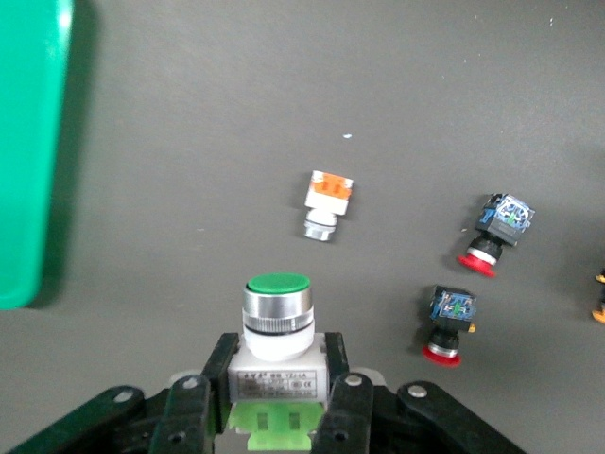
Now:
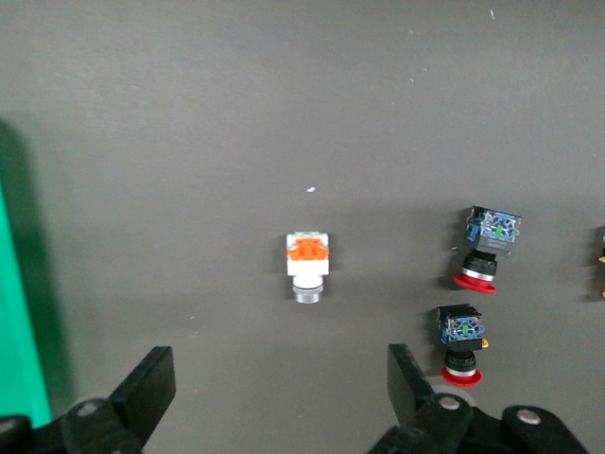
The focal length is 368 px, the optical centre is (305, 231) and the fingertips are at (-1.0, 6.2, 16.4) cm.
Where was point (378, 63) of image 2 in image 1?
[439, 38]
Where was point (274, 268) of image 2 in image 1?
[294, 202]
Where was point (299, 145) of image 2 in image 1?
[348, 91]
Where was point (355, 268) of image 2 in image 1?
[369, 223]
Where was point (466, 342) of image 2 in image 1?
[455, 322]
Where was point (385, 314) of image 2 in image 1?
[383, 276]
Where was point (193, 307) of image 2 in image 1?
[205, 219]
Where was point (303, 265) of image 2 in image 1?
[322, 198]
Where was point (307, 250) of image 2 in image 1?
[331, 185]
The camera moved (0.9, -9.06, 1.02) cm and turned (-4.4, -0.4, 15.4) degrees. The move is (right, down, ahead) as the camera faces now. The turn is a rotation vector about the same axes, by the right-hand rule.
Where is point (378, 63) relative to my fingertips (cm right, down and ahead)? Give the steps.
In image 1: (439, 38)
Lens distortion: small
Without the rotation = (439, 38) rotated by (4.4, 0.4, -15.4) degrees = (386, -31)
Disparity in y = -31 − 63 = -94 px
Pixels from centre = -31 − 231 = -262 px
Depth = (focal length × move down − pixels from centre × move ahead) / disparity = (368 × (-9.06) − (-262) × 1.02) / (-94) = (-3334.08 − (-267.24)) / (-94) = -3066.84 / (-94) = 32.6 cm
Right of the camera = (x − centre x) × depth / focal length = (378 − 305) × 32.6 / 368 = 6.5 cm
Down from the camera = (y − centre y) × depth / focal length = (63 − 231) × 32.6 / 368 = -14.9 cm
Offset = (right, down, depth) − fingertips = (6.5, -14.9, 32.6) − (-1.0, 6.2, 16.4) = (7.5, -21.1, 16.2) cm
If I closed now, would that point be between the fingertips? no
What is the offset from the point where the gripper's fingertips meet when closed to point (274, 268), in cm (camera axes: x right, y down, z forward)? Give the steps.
In image 1: (294, 202)
Lens distortion: small
Without the rotation = (294, 202) rotated by (4.4, 0.4, -15.4) degrees = (285, 177)
Disparity in y = 177 − 268 = -91 px
Pixels from centre = 177 − 231 = -54 px
Depth = (focal length × move down − pixels from centre × move ahead) / disparity = (368 × (-9.06) − (-54) × 1.02) / (-91) = (-3334.08 − (-55.08)) / (-91) = -3279 / (-91) = 36.0 cm
Right of the camera = (x − centre x) × depth / focal length = (274 − 305) × 36.0 / 368 = -3.0 cm
Down from the camera = (y − centre y) × depth / focal length = (268 − 231) × 36.0 / 368 = 3.6 cm
Offset = (right, down, depth) − fingertips = (-3.0, 3.6, 36.0) − (-1.0, 6.2, 16.4) = (-2.0, -2.6, 19.6) cm
If I closed now, would that point be between the fingertips? no
